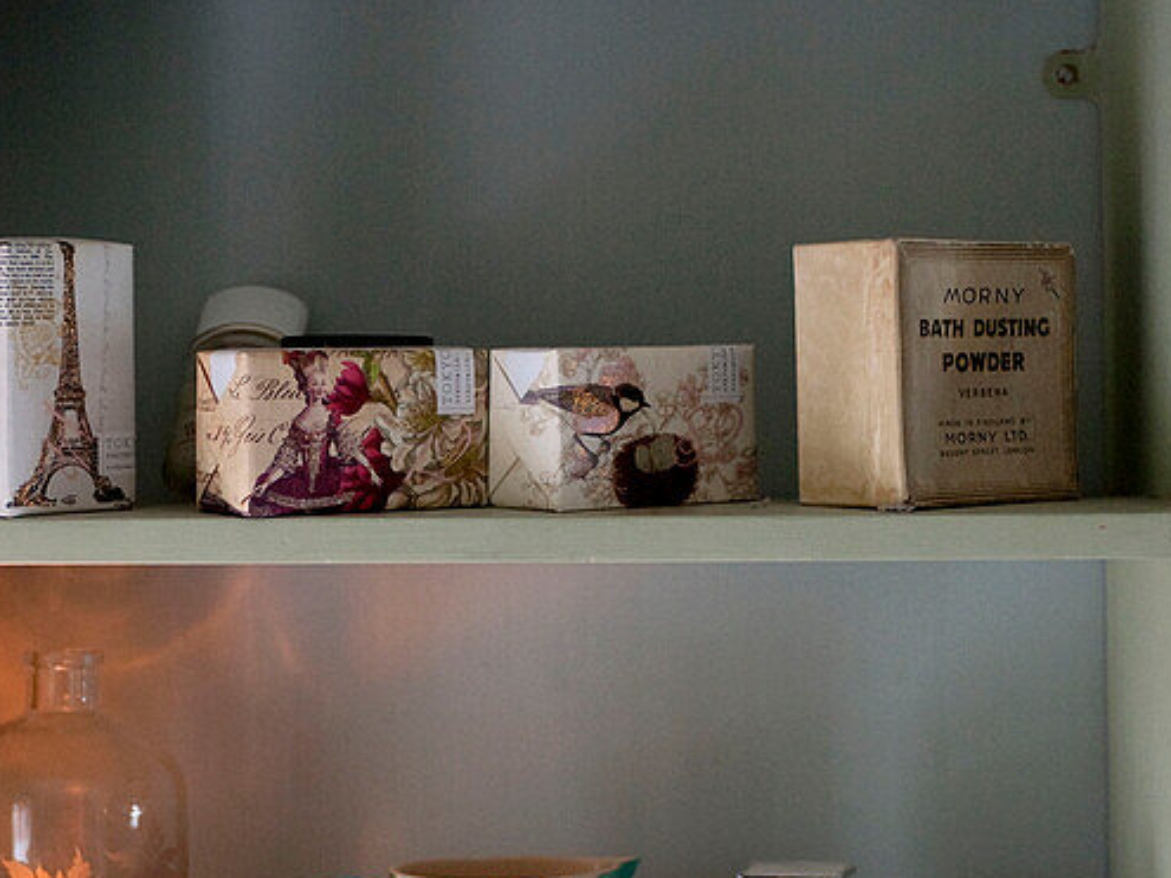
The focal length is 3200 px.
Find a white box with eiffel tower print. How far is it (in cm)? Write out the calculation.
Position in the image: (34, 375)
Edges: (34, 237), (34, 517)
Size in pixels = 517 - 237 = 280 px
Physical size: about 10.9 cm
Distance from the camera = focal length * physical size / size in pixels = 3200 * 10.9 / 280 = 124.6 cm
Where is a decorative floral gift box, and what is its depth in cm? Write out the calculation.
Position in the image: (339, 427)
Edges: (197, 434), (486, 420)
Size in pixels = sqrt((486 - 197)^2 + (434 - 420)^2) = 289 px
Physical size: about 11.3 cm
Distance from the camera = focal length * physical size / size in pixels = 3200 * 11.3 / 289 = 125.1 cm
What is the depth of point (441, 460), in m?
1.259
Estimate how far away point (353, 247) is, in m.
1.404
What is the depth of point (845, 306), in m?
1.257
